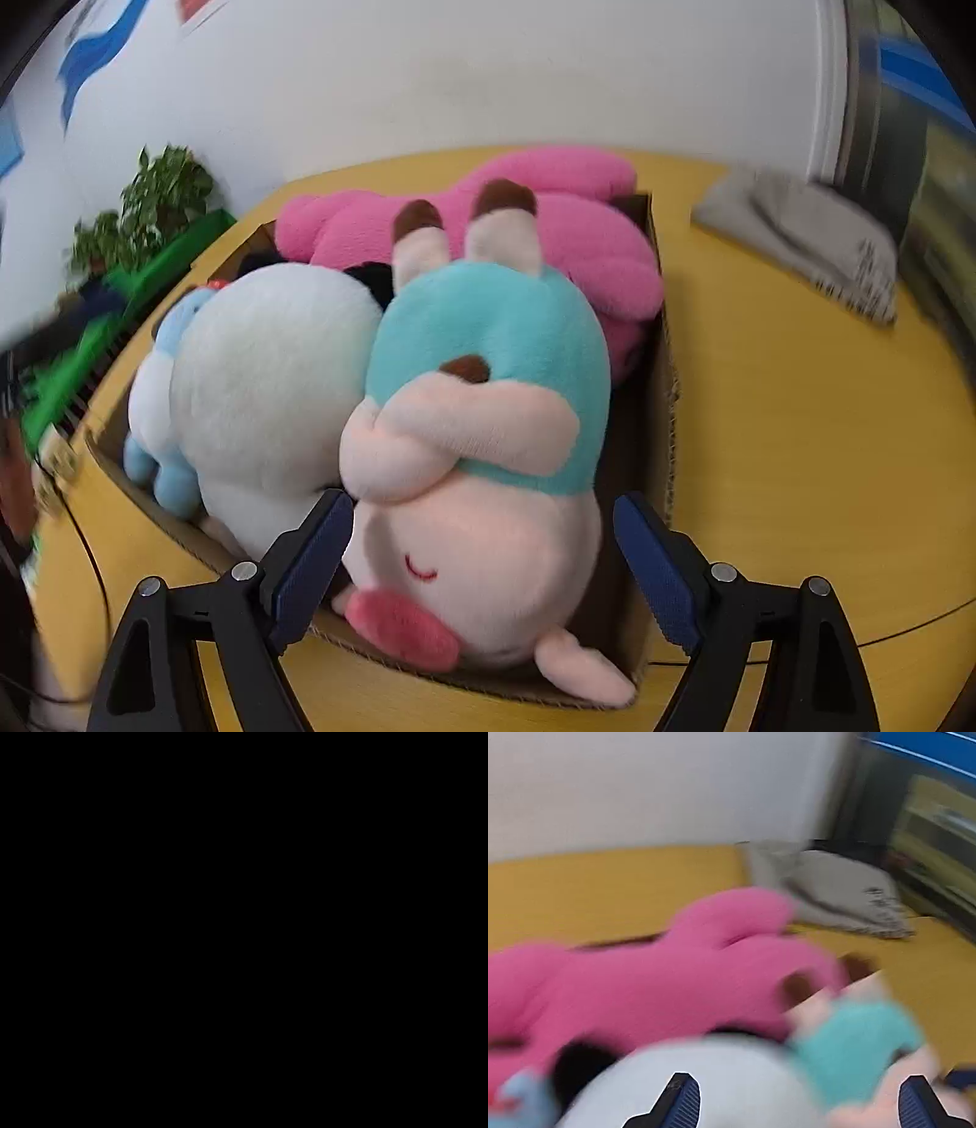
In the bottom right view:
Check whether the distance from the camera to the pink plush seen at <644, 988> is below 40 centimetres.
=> yes
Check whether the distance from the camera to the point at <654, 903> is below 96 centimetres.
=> yes
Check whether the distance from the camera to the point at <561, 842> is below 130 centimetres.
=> yes
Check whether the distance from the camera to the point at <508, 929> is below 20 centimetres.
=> no
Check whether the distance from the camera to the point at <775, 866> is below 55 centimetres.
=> no
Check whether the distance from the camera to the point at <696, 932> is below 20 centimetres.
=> no
